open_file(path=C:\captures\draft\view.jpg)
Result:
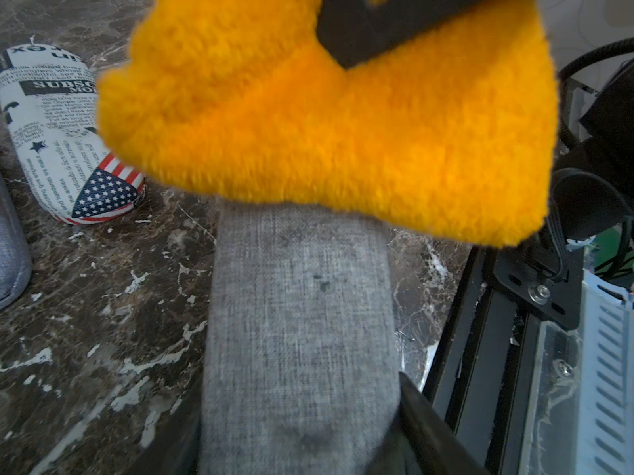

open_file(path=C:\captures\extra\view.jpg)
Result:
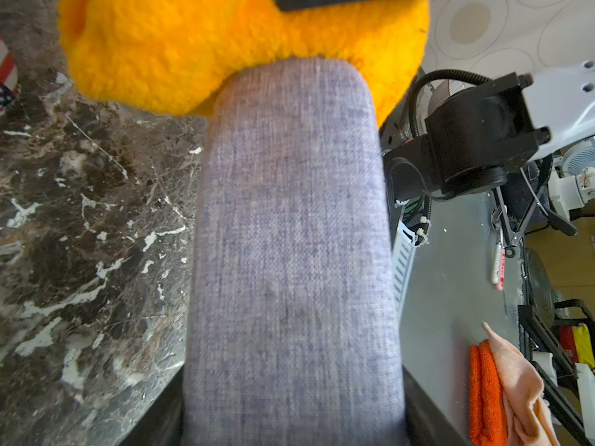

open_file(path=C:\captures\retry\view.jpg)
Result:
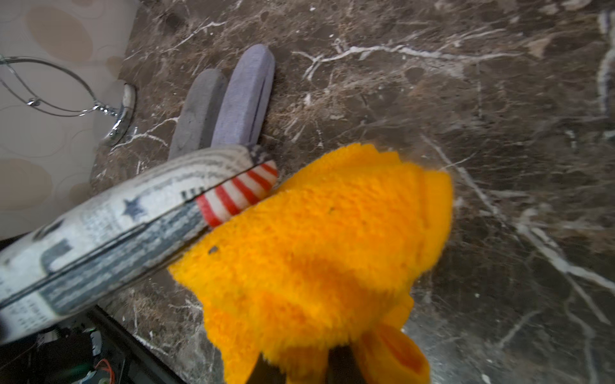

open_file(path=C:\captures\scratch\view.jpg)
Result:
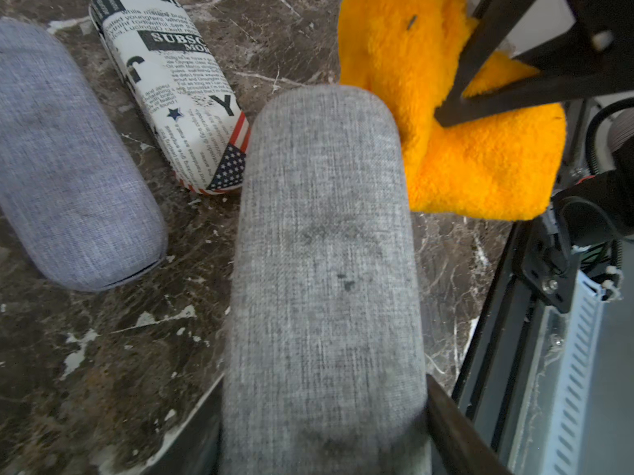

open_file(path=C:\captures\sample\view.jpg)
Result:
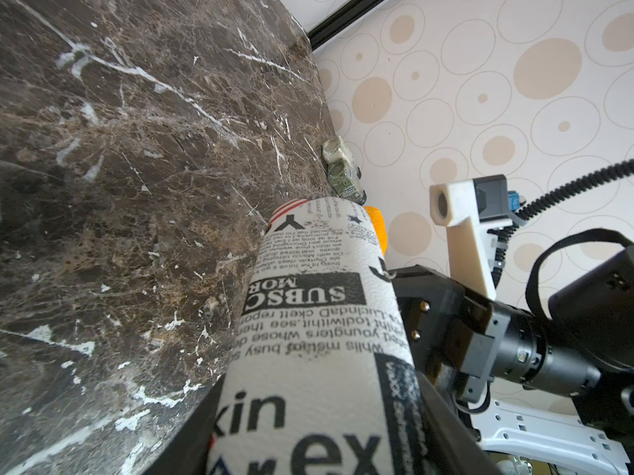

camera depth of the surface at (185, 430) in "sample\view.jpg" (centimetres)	7
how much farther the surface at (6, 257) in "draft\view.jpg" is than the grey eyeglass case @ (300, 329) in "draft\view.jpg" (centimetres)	6
